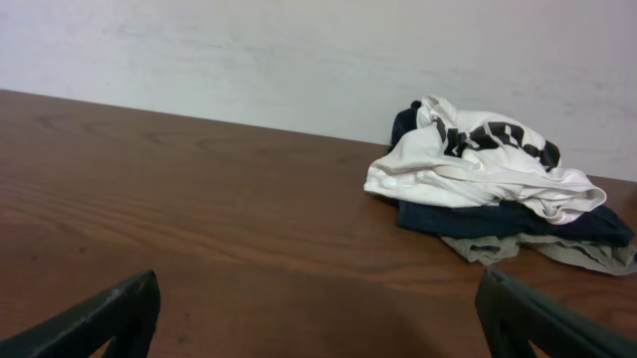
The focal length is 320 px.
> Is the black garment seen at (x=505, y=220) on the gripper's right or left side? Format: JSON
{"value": "right"}
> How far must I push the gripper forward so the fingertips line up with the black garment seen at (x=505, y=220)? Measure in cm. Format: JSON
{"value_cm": 23.7}
